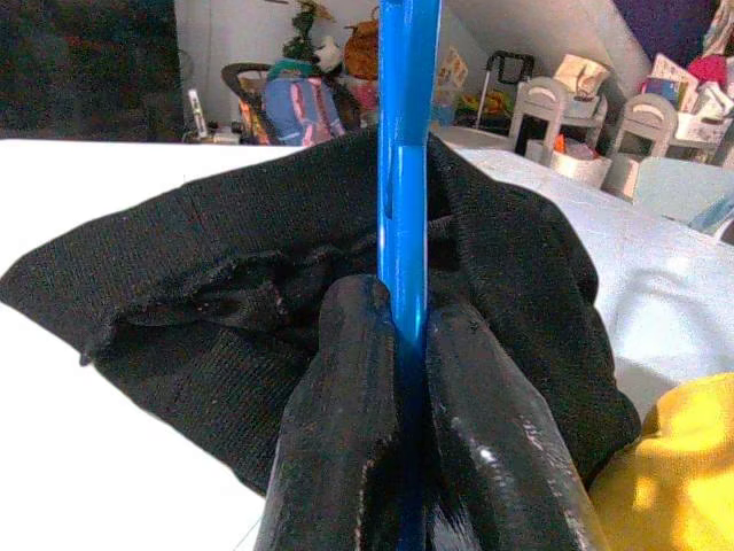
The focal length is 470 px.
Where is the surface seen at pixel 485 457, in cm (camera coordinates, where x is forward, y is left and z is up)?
(5.7, -1.4, -2.3)

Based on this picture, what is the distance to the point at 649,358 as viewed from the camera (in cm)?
31.5

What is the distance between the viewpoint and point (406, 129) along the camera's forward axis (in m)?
0.088

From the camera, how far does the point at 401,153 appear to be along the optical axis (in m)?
0.090

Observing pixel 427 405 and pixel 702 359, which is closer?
pixel 427 405

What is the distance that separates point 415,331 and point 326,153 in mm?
73

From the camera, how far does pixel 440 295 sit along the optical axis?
0.294 feet

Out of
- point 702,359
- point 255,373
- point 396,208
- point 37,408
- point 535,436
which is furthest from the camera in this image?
point 702,359

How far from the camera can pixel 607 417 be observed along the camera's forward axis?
14.4cm

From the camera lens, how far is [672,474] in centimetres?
13.7

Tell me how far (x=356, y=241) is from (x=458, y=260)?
0.030m

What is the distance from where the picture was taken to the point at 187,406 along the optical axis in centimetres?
12.6

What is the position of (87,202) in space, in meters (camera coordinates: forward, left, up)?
(0.439, 0.267, 0.069)

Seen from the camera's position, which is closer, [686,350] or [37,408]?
[37,408]

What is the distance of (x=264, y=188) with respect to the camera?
0.129 metres

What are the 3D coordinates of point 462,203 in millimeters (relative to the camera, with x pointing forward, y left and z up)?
(128, -26, 20)

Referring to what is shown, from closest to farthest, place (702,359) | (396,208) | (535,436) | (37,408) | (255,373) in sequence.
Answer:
(535,436) → (396,208) → (255,373) → (37,408) → (702,359)

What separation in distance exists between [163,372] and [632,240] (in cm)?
53.3

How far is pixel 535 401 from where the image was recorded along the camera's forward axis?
0.065 metres

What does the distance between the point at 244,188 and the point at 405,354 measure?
73 millimetres

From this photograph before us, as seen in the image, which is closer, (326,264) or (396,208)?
(396,208)

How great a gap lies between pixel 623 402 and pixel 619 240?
42.1 centimetres

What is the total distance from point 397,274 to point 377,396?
2.8cm
